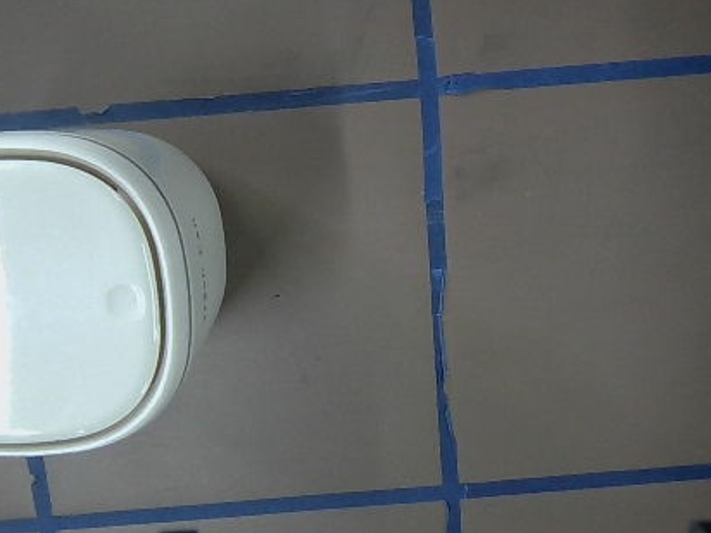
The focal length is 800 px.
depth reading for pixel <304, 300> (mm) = 452
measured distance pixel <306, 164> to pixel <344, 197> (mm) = 27
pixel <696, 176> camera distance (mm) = 433
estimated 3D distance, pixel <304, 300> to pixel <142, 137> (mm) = 126
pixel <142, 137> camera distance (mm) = 398
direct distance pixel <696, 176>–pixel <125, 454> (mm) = 362
